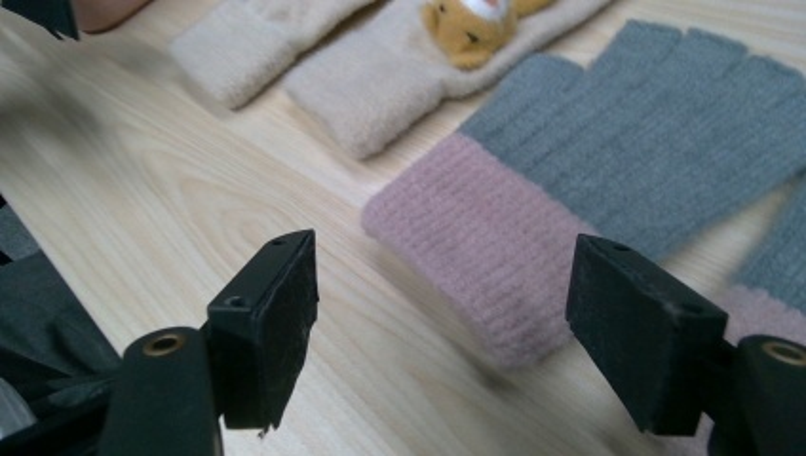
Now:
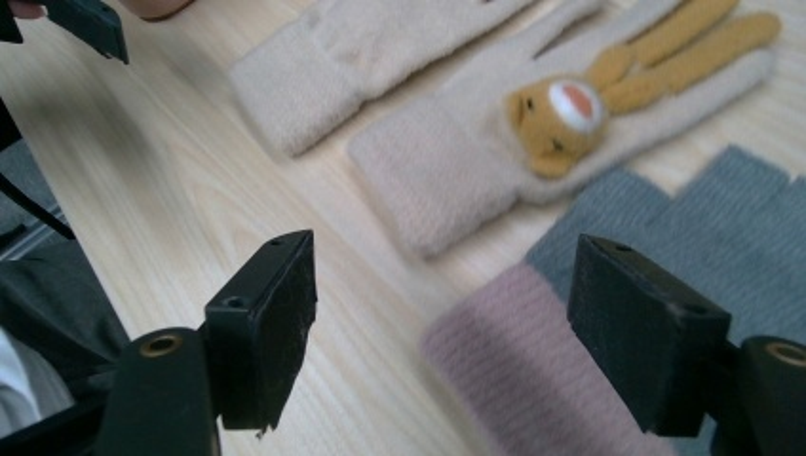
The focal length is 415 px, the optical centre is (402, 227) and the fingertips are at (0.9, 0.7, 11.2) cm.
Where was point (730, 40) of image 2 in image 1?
out of view
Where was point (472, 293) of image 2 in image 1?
[407, 166]
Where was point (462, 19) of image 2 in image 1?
out of view
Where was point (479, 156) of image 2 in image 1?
[405, 64]
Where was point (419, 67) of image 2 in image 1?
[345, 14]
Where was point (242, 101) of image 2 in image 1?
[182, 67]
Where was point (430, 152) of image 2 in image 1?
[359, 69]
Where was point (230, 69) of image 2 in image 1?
[170, 44]
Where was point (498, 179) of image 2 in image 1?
[423, 75]
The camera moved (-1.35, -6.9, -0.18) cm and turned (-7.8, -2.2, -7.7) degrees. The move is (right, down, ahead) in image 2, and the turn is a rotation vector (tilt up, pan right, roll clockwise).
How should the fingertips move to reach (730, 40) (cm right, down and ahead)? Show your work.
Same point in image 1: out of view, so can't triangulate
Depth by eye ~ 18.6 cm
Right of the camera ~ 14.9 cm
Down from the camera ~ -8.5 cm
From the fingertips = (right, down, depth) - fingertips = (14.9, -8.5, 18.6) - (0.9, 0.7, 11.2) = (14.0, -9.2, 7.4) cm
Between the fingers? no
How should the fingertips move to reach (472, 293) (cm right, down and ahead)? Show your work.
Same point in image 1: (407, 166)
Lens distortion: small
Without the rotation = (407, 166) rotated by (7.8, 2.2, 7.7) degrees = (436, 109)
Shift in y = 109 - 293 = -184 px
Pixels from centre = 109 - 227 = -118 px
Depth = (focal length * move down - pixels from centre * move ahead) / shift = (415 * (-6.9) - (-118) * (-0.18)) / (-184) = (-2863.5 - 21.24) / (-184) = -2884.74 / (-184) = 15.7 cm
Right of the camera = (x - centre x) * depth / focal length = (472 - 402) * 15.7 / 415 = 2.6 cm
Down from the camera = (y - centre y) * depth / focal length = (293 - 227) * 15.7 / 415 = 2.5 cm
From the fingertips = (right, down, depth) - fingertips = (2.6, 2.5, 15.7) - (0.9, 0.7, 11.2) = (1.7, 1.8, 4.5) cm
Between the fingers? no
